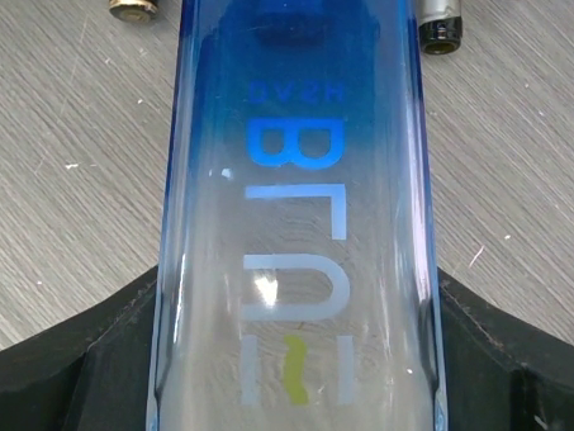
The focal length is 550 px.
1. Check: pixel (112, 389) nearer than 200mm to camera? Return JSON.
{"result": true}
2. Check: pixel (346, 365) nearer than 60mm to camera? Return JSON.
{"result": false}
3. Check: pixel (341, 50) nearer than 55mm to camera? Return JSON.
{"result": false}
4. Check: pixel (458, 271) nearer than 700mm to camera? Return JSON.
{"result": true}
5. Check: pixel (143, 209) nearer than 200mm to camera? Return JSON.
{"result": false}
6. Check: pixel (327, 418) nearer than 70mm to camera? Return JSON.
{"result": false}
